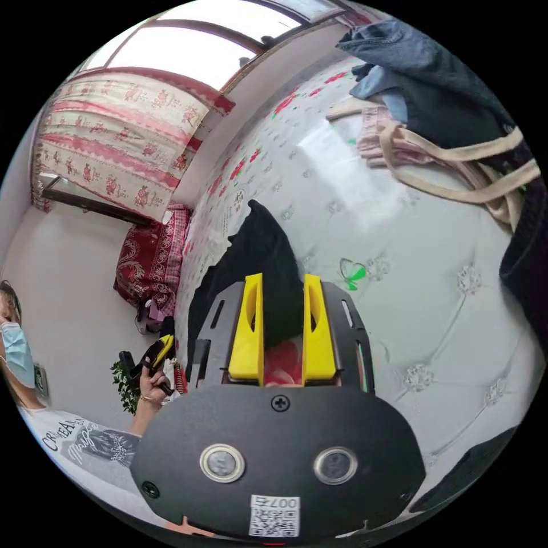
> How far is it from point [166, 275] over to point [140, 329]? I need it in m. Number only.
0.77
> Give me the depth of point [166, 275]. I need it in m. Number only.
1.41
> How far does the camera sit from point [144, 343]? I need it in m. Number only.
1.46
